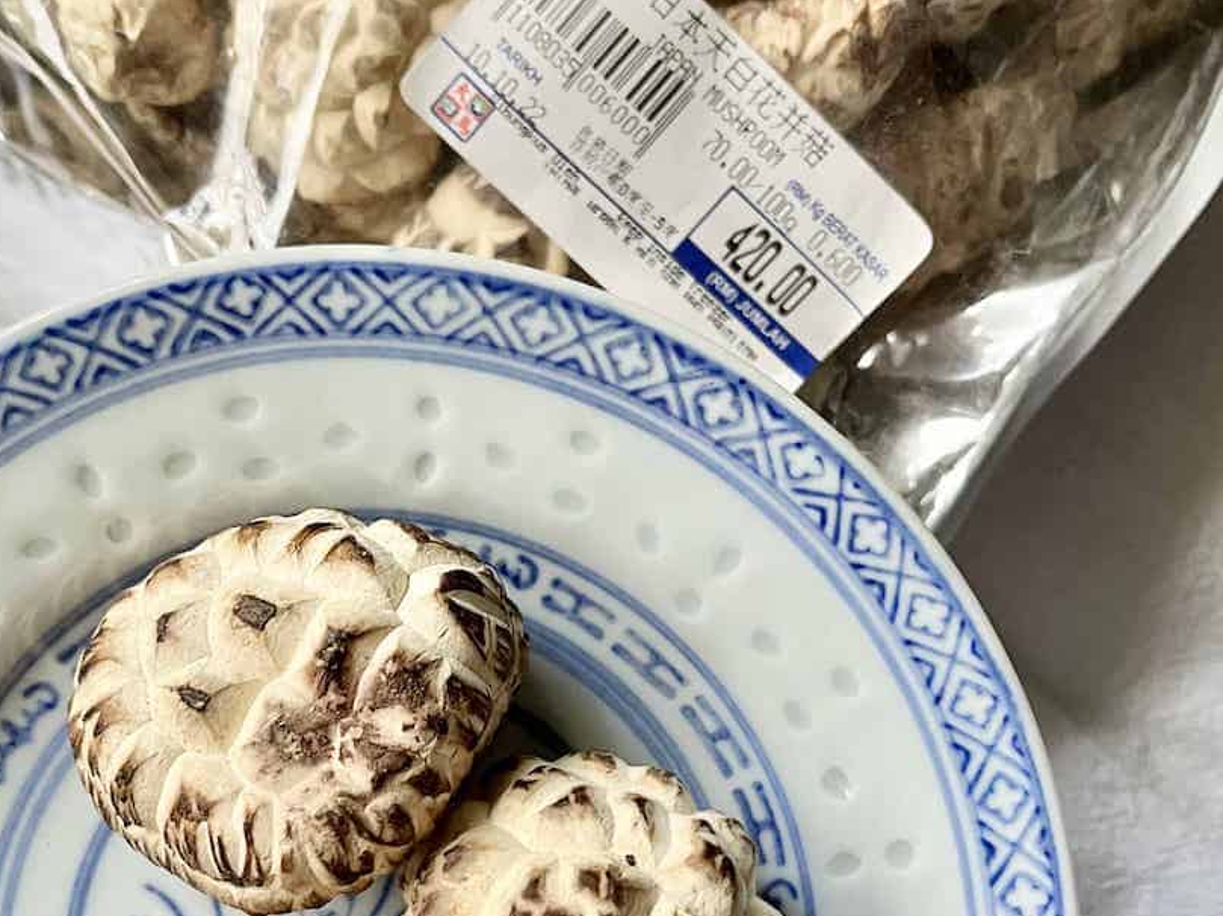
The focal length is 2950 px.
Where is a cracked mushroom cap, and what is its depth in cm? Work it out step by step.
Pixel: (295, 705)
Endpoints: (97, 801), (508, 599)
Apparent size = √((508 − 97)² + (801 − 599)²) = 458 px
Physical size ≈ 5.1 cm
Distance from the camera = focal length × physical size ÷ apparent size = 2950 × 5.1 ÷ 458 = 32.8 cm
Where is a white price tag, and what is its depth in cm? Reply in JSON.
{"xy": [662, 144], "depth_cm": 34.7}
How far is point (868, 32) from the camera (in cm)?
33.8
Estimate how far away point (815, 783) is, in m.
0.355
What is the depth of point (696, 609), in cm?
35.6
